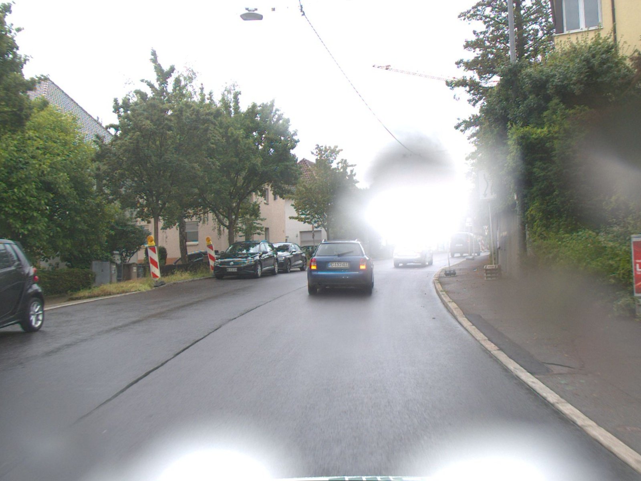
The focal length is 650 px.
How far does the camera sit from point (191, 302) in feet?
51.7

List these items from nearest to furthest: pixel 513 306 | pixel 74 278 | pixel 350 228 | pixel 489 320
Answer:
pixel 489 320 → pixel 513 306 → pixel 74 278 → pixel 350 228

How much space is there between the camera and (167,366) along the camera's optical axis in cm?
754

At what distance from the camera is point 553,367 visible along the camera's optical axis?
7.36 meters

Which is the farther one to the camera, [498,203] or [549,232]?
[498,203]

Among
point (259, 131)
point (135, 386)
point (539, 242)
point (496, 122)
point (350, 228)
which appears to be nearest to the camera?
point (135, 386)

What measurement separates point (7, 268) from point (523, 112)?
39.0 feet

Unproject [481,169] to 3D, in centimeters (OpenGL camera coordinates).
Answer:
(527, 220, -2093)

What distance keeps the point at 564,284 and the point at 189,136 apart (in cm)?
1629

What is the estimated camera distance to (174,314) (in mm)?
13223

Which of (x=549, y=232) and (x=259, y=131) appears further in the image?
(x=259, y=131)

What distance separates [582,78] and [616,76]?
782 millimetres

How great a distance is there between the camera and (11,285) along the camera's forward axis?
1072 centimetres

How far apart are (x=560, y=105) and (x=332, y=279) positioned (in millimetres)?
6665

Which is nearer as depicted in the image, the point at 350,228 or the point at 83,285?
the point at 83,285

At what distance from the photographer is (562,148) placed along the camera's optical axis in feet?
44.5

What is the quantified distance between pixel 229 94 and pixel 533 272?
25.0 metres

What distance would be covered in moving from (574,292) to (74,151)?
64.0 ft

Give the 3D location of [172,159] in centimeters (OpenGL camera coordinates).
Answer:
(-531, 277, -2340)

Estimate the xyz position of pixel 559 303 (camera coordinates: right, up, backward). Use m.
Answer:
(4.62, -1.16, -12.31)

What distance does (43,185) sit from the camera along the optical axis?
865 inches

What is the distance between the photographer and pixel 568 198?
13.8 meters

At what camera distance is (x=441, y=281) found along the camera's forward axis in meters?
20.6
